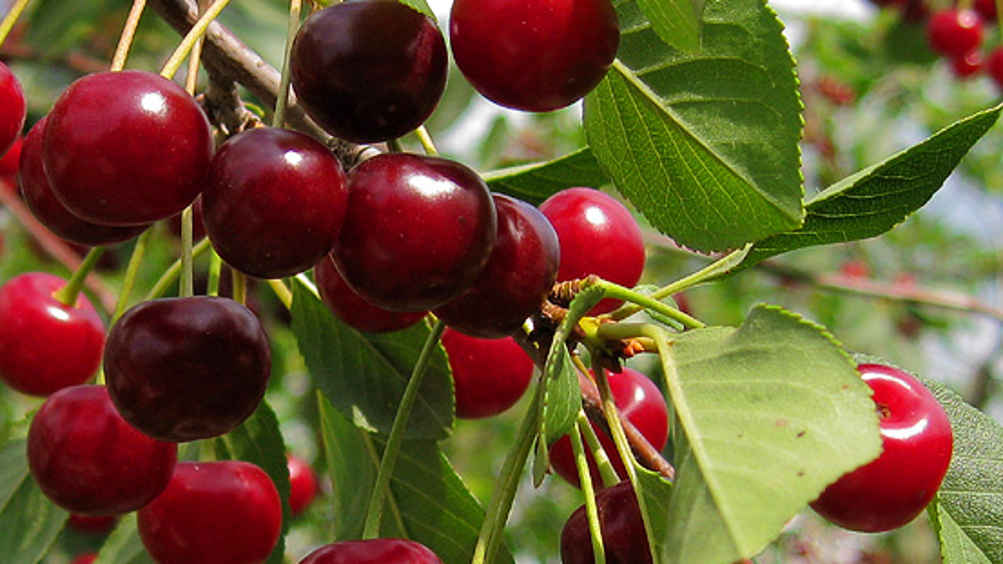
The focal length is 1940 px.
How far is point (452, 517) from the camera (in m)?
0.261
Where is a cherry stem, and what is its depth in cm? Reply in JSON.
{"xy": [492, 534], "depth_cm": 23.0}
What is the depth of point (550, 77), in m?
0.211
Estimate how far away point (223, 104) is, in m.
0.255
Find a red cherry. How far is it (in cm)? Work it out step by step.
Pixel: (896, 459)
Edge pixels: (864, 532), (922, 385)
Apparent span = √((922 − 864)² + (532 − 385)²) = 158 px
Actual span ≈ 1.7 cm
Distance = focal length × actual span ÷ apparent span = 1940 × 1.7 ÷ 158 = 20.9 cm
